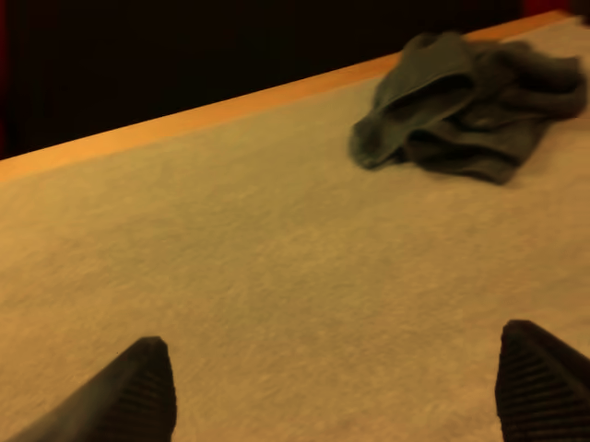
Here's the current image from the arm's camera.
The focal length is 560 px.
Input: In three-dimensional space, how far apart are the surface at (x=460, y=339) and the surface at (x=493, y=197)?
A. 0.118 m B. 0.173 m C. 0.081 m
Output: B
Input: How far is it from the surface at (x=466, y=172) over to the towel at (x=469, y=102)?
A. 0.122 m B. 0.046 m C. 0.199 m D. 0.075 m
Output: D
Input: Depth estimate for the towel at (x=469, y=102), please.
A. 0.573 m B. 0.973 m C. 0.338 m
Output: A
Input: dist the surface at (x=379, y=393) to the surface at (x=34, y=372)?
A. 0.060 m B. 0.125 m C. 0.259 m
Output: C
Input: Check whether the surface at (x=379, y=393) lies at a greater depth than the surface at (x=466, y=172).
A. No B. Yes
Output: A
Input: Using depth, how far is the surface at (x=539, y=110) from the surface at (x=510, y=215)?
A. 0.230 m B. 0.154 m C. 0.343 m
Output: B
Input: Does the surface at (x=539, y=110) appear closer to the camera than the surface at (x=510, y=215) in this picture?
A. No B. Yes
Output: A
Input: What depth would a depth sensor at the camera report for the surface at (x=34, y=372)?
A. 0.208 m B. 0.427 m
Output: B
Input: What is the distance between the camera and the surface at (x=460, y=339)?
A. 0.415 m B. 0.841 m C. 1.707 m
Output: A
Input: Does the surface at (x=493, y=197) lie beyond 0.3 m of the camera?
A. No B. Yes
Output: B
